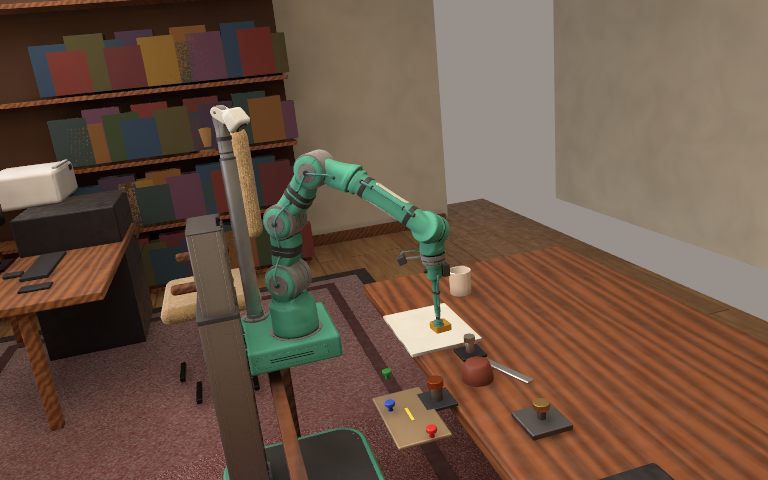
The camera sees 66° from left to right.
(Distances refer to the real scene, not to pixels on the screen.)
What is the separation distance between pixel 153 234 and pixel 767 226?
4655mm

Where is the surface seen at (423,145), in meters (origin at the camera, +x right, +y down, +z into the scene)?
(0.386, -0.922, 5.763)

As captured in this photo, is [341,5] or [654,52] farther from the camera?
[341,5]

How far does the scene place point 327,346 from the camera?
1.868m

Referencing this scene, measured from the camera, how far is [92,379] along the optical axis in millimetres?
3453

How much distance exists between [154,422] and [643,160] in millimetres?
4289

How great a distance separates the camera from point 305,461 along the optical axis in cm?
217.8

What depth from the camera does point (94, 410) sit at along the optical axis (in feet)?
10.230

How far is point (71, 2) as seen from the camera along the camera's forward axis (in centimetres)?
412.5

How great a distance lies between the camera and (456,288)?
2249mm

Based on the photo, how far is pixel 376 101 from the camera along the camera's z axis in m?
5.521

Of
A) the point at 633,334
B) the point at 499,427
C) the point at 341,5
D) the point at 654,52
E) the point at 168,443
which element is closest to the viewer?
the point at 499,427

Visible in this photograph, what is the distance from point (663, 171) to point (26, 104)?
4.907m

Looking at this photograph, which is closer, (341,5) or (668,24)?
(668,24)

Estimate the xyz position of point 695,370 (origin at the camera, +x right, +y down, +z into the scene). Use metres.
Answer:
(0.854, 0.358, 1.618)

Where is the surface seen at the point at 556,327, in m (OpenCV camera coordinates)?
(0.567, 0.288, 1.942)

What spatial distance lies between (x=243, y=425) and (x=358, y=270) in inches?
116.88

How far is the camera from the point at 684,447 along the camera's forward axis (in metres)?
1.326

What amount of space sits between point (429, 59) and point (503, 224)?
172.4cm

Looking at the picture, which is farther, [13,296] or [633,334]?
[13,296]

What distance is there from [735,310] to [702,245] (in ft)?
3.839

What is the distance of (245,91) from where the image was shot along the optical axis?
4.904 m

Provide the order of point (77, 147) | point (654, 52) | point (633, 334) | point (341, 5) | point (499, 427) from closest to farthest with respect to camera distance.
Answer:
1. point (499, 427)
2. point (633, 334)
3. point (77, 147)
4. point (654, 52)
5. point (341, 5)
